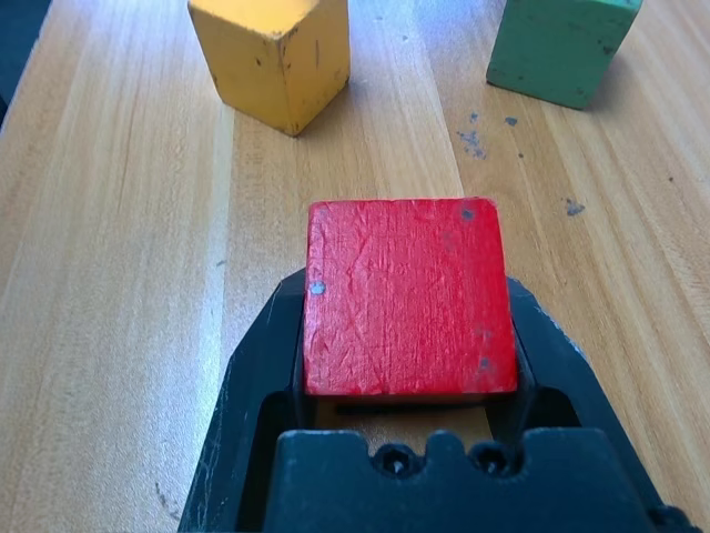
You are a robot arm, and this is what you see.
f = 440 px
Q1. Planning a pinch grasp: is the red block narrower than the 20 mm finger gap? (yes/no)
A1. no

